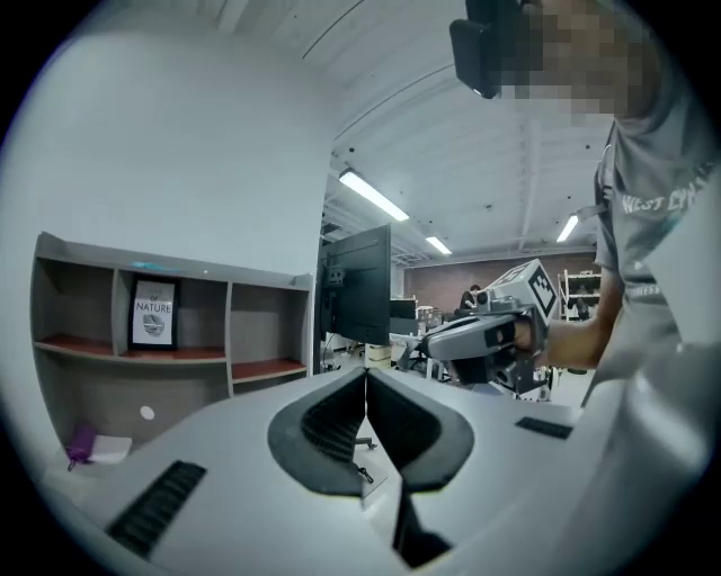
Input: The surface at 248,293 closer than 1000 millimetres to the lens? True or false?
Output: true
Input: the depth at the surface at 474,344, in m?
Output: 0.145 metres
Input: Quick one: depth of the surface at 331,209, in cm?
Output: 273.3 centimetres
